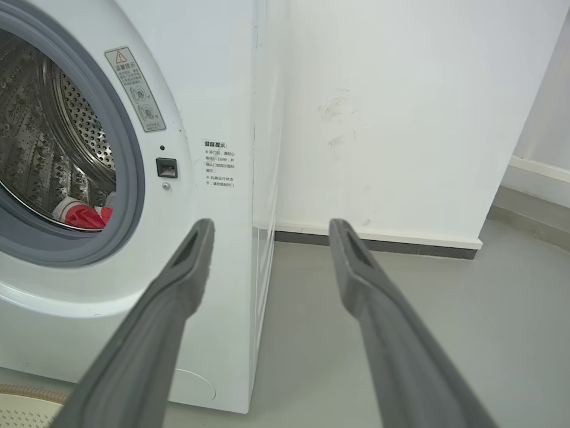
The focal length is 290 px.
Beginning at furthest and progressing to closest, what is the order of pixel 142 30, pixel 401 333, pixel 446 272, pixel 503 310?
pixel 446 272
pixel 503 310
pixel 142 30
pixel 401 333

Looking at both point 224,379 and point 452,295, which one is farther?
point 452,295

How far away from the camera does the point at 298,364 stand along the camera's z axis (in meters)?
0.648

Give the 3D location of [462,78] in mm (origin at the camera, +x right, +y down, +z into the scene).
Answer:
(459, -350, 769)

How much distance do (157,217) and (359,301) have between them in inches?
12.71

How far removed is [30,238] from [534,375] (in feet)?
3.373

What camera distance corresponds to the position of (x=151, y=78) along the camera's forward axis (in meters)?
0.274

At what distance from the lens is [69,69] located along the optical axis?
27.0 cm

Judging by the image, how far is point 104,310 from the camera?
41.9cm

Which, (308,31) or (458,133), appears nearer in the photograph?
(308,31)

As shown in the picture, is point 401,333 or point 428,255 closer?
point 401,333

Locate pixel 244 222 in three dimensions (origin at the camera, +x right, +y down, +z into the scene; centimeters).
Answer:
(-4.6, 0.8, 32.3)

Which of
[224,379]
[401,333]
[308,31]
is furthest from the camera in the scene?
[308,31]

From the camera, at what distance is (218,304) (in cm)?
38.9

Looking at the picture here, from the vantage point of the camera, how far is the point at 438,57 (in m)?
0.749

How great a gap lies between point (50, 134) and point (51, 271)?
39.1 centimetres

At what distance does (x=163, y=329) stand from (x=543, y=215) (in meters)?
1.606

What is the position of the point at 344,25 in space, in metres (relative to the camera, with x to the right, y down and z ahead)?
(0.148, -0.470, 0.725)

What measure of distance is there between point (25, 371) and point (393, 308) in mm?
761

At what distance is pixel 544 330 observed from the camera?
775 millimetres

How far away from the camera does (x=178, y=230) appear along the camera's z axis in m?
0.356

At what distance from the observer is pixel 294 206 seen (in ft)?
3.237

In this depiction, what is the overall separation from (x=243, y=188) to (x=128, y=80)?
15.5 cm
